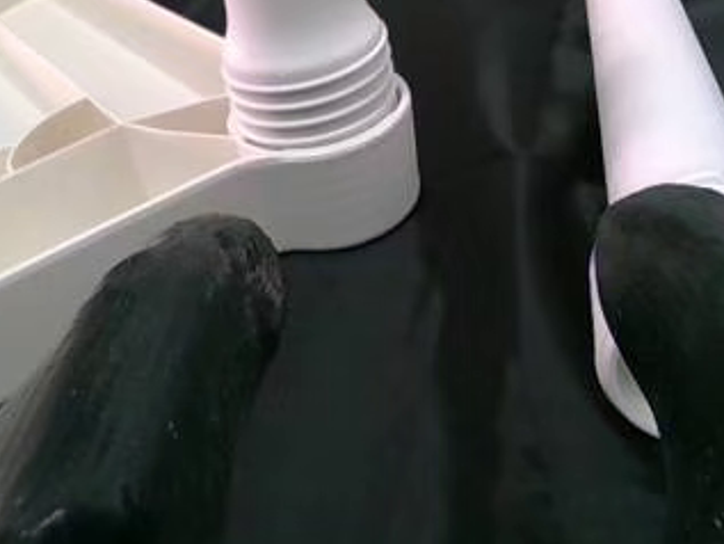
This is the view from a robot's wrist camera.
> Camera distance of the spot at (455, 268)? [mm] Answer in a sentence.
Relative to the camera, the spot at (455, 268) sits at a depth of 243 millimetres.
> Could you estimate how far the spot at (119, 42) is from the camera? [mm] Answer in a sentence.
The camera is separated from the spot at (119, 42) by 382 millimetres.
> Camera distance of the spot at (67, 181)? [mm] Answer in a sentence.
The spot at (67, 181) is at a depth of 255 millimetres.
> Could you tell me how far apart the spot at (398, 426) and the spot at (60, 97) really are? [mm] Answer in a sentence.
The estimated distance from the spot at (60, 97) to the spot at (398, 426) is 191 millimetres.
